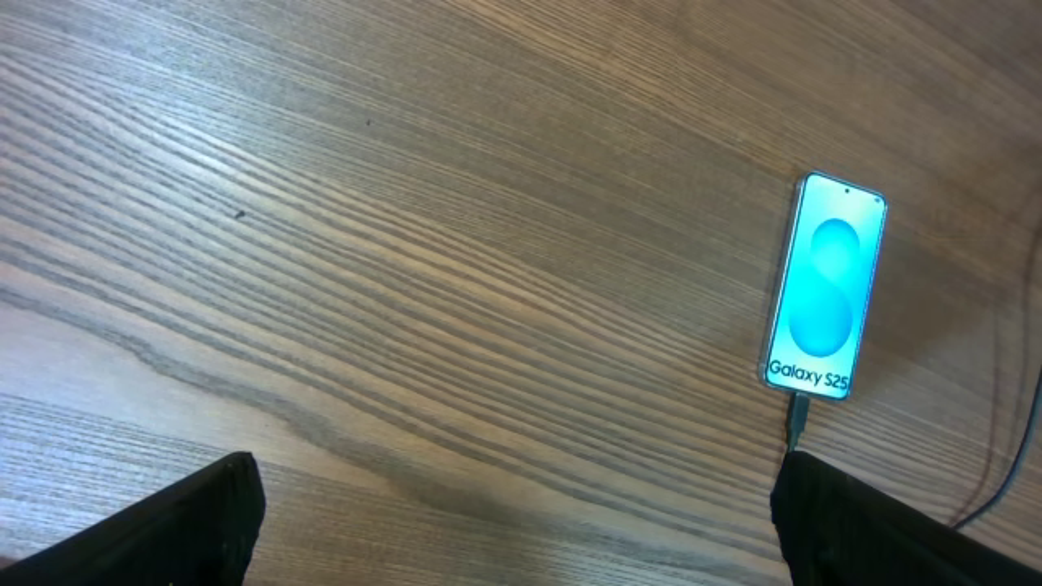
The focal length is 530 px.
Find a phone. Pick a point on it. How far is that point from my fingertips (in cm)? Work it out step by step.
Where the fingertips would meet: at (516, 481), depth ≈ 9.5 cm
Phone: at (840, 210), depth ≈ 35.4 cm
Forward = object depth − fingertip depth = 35.4 − 9.5 = 25.9 cm
Right of the fingertips ≈ 21.6 cm
Down from the fingertips ≈ -9.0 cm
Straight-line distance = √(forward² + right² + down²) = √(25.9² + 21.6² + (-9.0)²) = 34.9 cm
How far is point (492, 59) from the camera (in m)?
0.307
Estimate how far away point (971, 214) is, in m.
0.393
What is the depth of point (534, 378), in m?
0.313
